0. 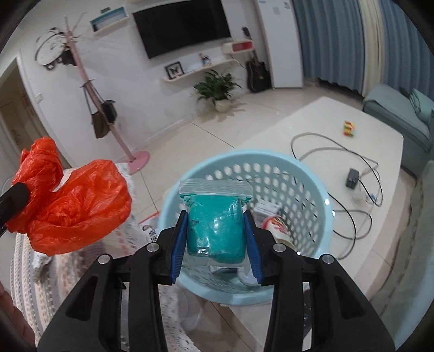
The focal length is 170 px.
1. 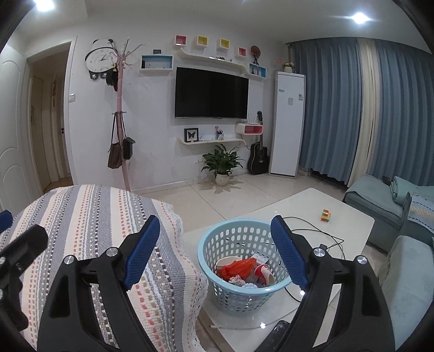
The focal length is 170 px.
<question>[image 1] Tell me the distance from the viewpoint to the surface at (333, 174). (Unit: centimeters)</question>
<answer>219.3 centimetres</answer>
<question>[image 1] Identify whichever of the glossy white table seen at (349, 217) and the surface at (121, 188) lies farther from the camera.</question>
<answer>the surface at (121, 188)</answer>
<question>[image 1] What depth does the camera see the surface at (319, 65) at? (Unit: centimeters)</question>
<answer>194.9 centimetres</answer>
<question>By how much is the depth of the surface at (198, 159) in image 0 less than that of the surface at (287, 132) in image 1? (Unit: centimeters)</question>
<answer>97.7 centimetres</answer>
